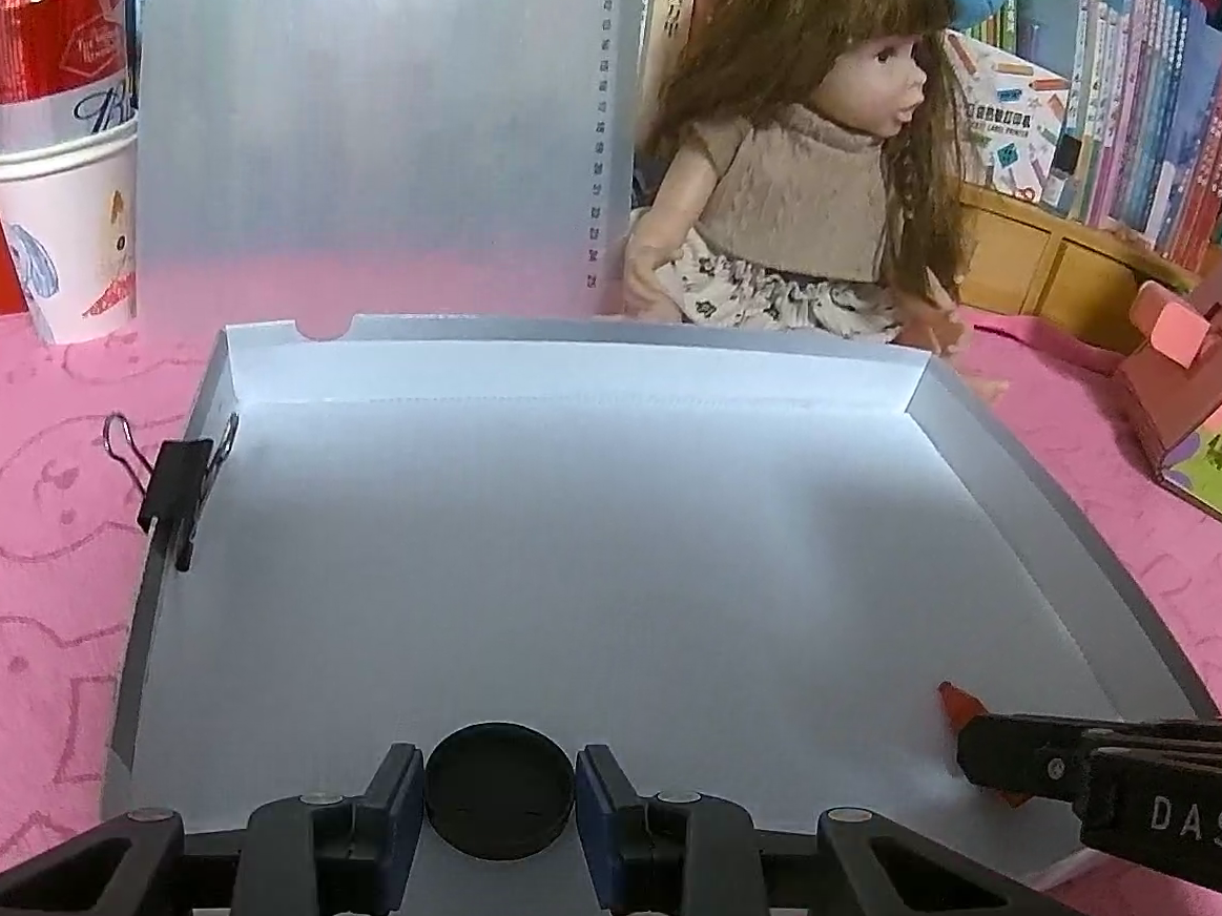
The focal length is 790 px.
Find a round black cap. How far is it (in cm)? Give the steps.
Location: (501, 793)
Edge pixels: (500, 722), (500, 860)
Size in pixels = 860 - 722 = 138 px
True size ≈ 3.0 cm
Depth = focal length · true size / size in pixels = 790 · 3.0 / 138 = 17.2 cm
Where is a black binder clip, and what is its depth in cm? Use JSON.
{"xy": [179, 486], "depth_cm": 19.0}
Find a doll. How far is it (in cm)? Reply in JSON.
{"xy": [804, 155], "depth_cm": 30.1}
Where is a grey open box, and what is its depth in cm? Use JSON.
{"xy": [1067, 544], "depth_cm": 23.2}
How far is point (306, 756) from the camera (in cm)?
17.3
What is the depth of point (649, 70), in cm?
31.0
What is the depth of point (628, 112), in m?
0.301
